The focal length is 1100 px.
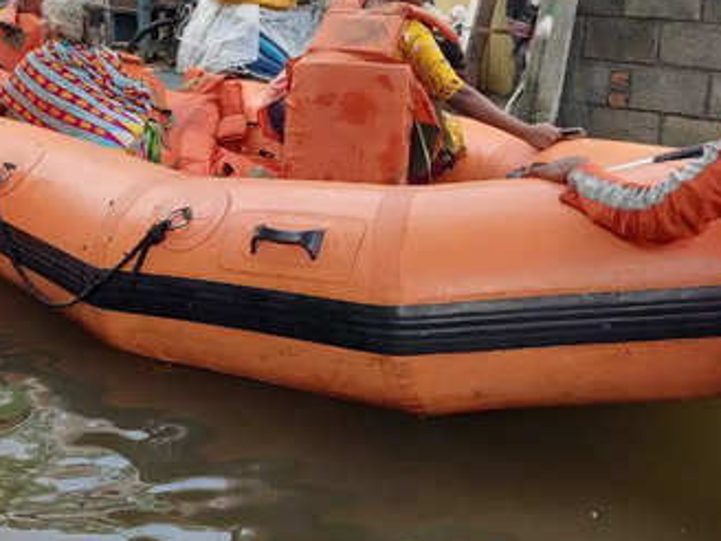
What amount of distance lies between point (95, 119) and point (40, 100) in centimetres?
28

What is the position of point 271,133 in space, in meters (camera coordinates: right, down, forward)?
(-0.37, -0.57, 4.56)

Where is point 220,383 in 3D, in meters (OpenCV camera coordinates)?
(-0.46, 0.37, 3.60)

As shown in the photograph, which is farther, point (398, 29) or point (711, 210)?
point (398, 29)

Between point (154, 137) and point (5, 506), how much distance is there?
7.49 feet

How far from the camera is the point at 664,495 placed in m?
3.08

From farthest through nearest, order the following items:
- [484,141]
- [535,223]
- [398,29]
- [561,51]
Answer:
[561,51] > [484,141] > [398,29] > [535,223]

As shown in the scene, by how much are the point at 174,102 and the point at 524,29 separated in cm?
270

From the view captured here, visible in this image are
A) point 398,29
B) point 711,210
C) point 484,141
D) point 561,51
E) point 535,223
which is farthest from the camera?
point 561,51

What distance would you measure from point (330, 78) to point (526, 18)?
3.71 meters

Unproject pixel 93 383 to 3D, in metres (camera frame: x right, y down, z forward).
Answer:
(-0.87, 0.37, 3.57)

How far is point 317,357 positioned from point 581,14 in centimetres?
351

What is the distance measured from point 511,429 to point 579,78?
3.20m

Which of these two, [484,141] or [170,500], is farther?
[484,141]

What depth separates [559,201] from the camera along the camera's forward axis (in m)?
3.09

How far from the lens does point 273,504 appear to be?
292 cm

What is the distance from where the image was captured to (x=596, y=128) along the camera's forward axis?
6.14 metres

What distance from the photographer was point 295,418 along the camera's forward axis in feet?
11.1

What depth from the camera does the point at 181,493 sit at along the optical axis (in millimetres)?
2940

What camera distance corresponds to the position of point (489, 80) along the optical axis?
8.18 meters

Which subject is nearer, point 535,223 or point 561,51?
point 535,223

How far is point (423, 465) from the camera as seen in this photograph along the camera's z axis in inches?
125

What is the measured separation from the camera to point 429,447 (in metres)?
3.29
